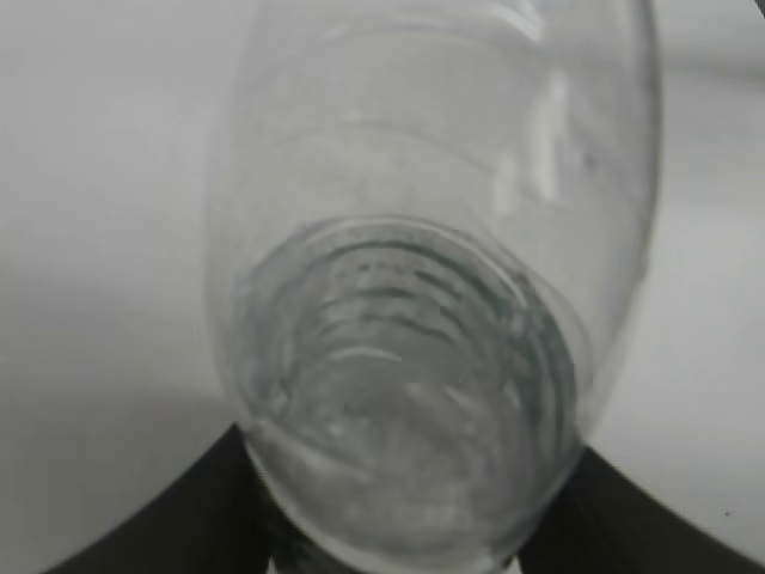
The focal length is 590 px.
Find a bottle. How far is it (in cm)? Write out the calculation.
Position in the image: (417, 298)
Edges: (208, 287), (636, 287)
Span in pixels = 636 - 208 = 428 px
Actual span ≈ 16.0 cm
Distance = focal length × actual span / span in pixels = 590 × 16.0 / 428 = 22.1 cm
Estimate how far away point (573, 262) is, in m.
0.247
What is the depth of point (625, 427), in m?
0.175
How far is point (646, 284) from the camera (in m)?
0.218
